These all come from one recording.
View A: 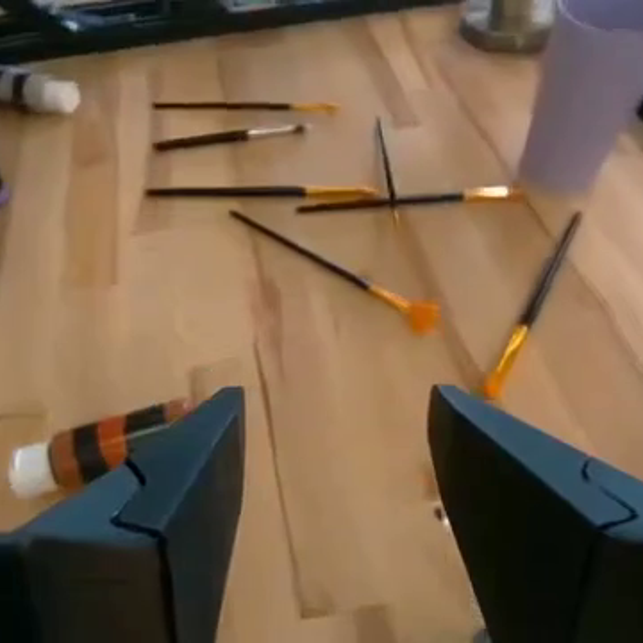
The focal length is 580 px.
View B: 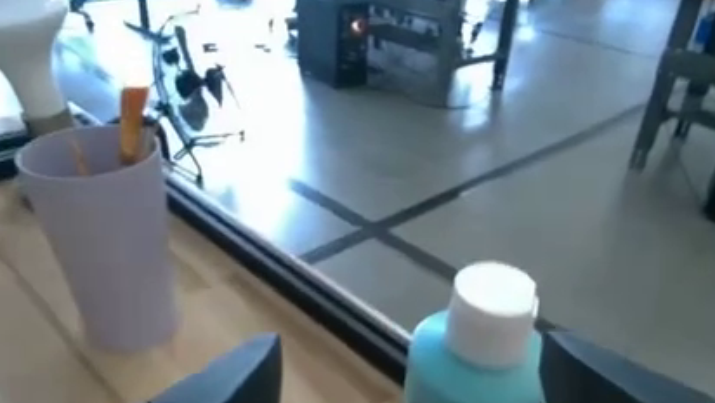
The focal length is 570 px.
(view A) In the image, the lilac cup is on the right.
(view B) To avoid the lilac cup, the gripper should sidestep right.
